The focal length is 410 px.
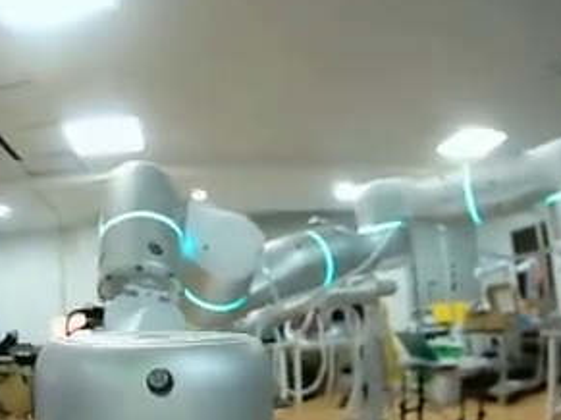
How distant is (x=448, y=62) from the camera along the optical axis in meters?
2.693

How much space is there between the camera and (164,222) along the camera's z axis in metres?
0.446

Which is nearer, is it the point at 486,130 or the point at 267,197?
the point at 486,130

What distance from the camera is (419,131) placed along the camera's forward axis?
3.841 metres

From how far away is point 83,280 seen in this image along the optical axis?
4.545 metres

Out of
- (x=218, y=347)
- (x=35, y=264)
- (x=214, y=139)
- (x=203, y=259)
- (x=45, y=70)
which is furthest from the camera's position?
(x=35, y=264)

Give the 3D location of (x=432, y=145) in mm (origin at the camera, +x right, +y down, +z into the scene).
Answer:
(1688, -723, 4222)

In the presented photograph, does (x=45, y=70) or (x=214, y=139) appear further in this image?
(x=214, y=139)

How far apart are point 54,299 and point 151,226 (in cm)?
481.8

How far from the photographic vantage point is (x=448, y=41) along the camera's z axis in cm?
243.7

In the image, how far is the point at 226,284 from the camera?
1.643ft

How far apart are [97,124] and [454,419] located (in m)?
3.844

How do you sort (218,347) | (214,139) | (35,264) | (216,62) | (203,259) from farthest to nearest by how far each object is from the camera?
(35,264)
(214,139)
(216,62)
(203,259)
(218,347)

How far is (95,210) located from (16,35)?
3.149 meters

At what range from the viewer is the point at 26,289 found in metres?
4.252

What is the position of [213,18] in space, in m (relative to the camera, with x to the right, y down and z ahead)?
(-0.306, -1.069, 2.074)

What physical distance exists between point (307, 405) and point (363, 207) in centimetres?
399.9

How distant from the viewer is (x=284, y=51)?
97.69 inches

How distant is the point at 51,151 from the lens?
312.5 cm

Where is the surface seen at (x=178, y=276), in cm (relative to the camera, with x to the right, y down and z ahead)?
(-11.2, 7.3, 43.6)

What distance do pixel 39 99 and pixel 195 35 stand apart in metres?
1.172

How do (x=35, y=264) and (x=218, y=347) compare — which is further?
(x=35, y=264)

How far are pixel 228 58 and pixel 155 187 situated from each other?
2.218 metres
